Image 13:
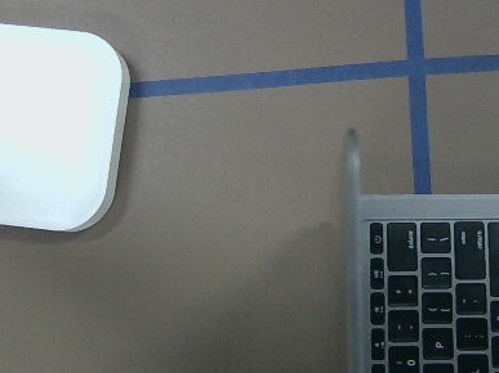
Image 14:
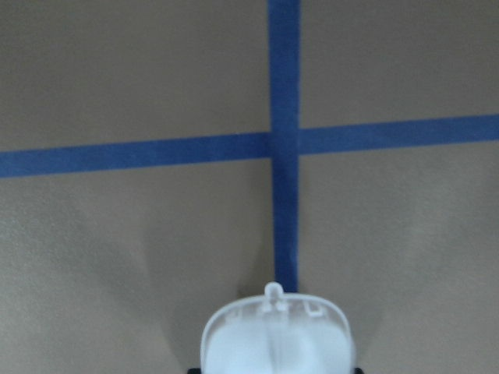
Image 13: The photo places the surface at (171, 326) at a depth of 14.1 inches.
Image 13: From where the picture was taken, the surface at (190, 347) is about 13.9 inches away.
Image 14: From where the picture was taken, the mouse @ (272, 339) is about 5.7 inches away.
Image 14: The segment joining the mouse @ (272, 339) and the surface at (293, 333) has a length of 0.4 inches.
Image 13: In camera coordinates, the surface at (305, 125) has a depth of 14.2 inches.
